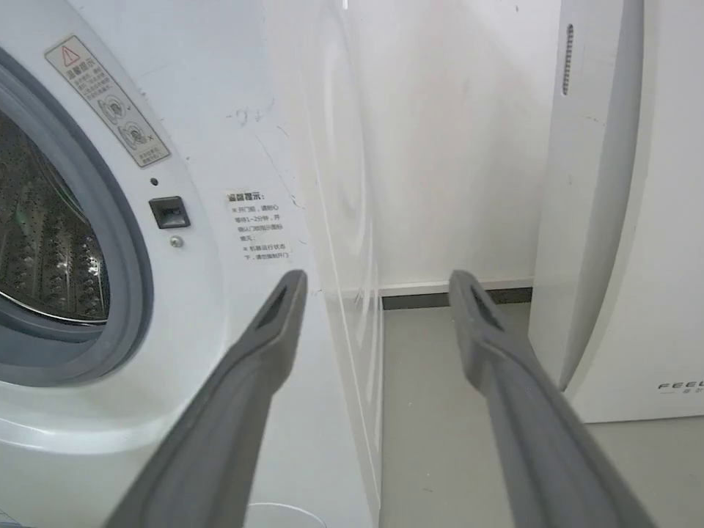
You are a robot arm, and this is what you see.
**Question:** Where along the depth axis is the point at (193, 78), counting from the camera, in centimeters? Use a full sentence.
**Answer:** Measured from the camera, the point at (193, 78) is 19.2 centimeters away.

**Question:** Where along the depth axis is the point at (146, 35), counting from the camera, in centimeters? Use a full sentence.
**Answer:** Measured from the camera, the point at (146, 35) is 18.3 centimeters away.

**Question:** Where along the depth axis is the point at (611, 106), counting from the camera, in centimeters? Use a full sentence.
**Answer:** Measured from the camera, the point at (611, 106) is 35.0 centimeters away.

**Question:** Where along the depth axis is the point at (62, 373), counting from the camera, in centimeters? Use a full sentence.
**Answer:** Measured from the camera, the point at (62, 373) is 35.4 centimeters away.

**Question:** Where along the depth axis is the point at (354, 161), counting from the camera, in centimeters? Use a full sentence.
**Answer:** Measured from the camera, the point at (354, 161) is 51.3 centimeters away.

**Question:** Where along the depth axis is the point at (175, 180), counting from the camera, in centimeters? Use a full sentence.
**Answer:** Measured from the camera, the point at (175, 180) is 24.3 centimeters away.

